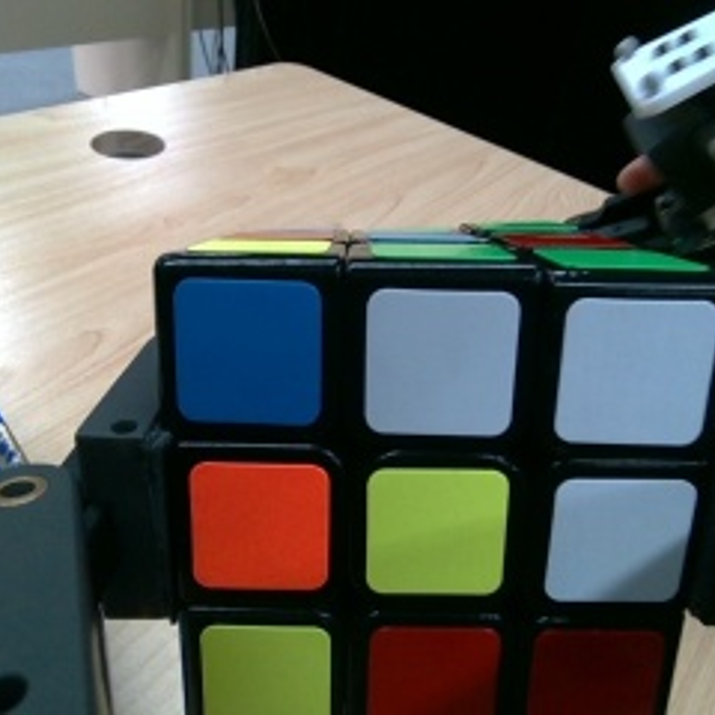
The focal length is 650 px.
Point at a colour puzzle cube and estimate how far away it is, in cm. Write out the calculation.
Pixel: (442, 388)
Opposite edges: (165, 467), (710, 467)
Apparent size = 710 − 165 = 545 px
True size ≈ 6.3 cm
Depth = focal length × true size ÷ apparent size = 650 × 6.3 ÷ 545 = 7.5 cm
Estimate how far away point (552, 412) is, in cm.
7.3
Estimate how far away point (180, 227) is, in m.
0.37
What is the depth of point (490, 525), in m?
0.07
